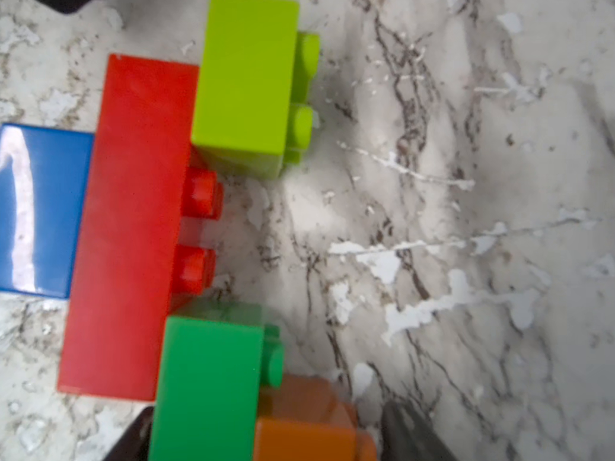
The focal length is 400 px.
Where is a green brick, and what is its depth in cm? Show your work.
Location: (222, 356)
Edge pixels: (156, 396), (256, 410)
Size in pixels = √((256 − 156)² + (410 − 396)²) = 101 px
Physical size ≈ 1.9 cm
Distance from the camera = focal length × physical size / size in pixels = 400 × 1.9 / 101 = 7.5 cm
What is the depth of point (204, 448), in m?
0.074
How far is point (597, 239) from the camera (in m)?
0.112
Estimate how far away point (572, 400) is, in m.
0.107
